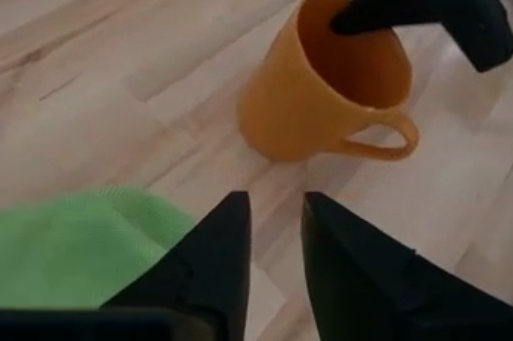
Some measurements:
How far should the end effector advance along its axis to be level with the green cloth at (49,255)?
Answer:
About 10.4 cm.
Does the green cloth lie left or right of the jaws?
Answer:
Left.
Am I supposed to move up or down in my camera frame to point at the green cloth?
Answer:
Down.
